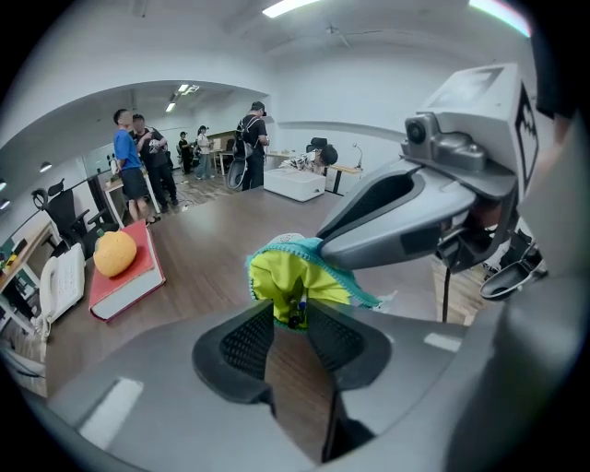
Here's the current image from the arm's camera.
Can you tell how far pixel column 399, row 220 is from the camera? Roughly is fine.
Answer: About 6 centimetres from the camera.
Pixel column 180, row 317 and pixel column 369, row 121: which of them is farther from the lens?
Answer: It would be pixel column 369, row 121.
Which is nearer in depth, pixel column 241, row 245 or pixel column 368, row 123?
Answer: Pixel column 241, row 245 is nearer the lens.
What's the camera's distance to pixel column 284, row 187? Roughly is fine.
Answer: Looks like 61 centimetres.
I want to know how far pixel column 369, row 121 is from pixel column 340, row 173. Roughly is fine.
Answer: It comes to 120 centimetres.
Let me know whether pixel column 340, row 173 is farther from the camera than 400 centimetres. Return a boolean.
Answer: False
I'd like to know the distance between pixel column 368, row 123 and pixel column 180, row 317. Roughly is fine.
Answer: The distance is about 313 centimetres.
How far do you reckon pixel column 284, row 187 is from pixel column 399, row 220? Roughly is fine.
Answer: Just about 59 centimetres.
